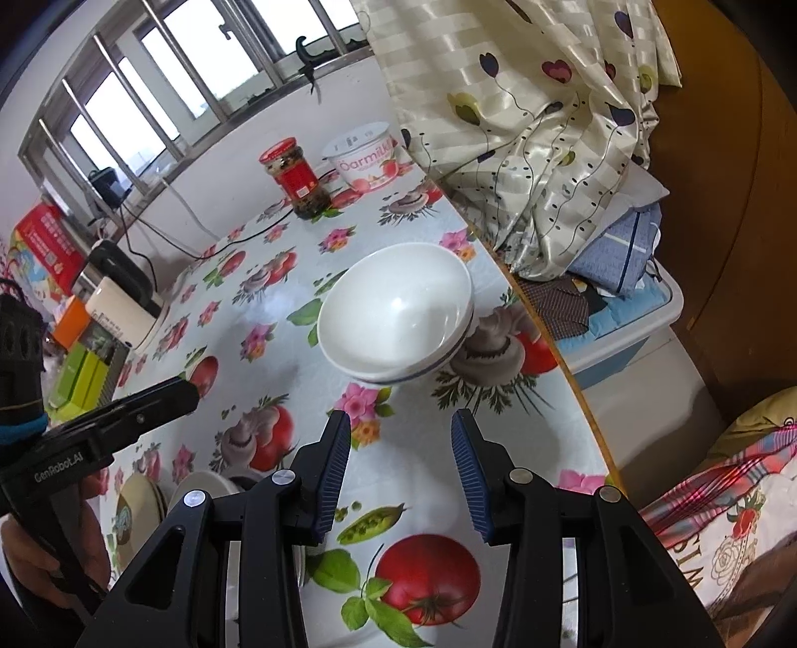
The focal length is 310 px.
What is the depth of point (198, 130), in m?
0.49
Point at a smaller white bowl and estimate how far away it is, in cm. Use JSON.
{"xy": [397, 316], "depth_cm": 24.4}
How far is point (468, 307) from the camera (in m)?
0.17
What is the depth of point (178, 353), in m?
0.41
